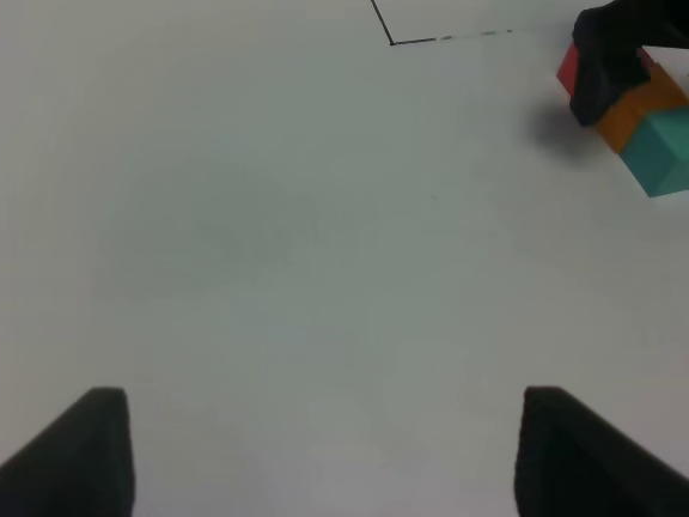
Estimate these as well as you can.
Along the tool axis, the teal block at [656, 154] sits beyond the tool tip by 13 inches.
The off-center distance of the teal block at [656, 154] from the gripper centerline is 8 inches right.
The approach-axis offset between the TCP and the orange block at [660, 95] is 14 inches.
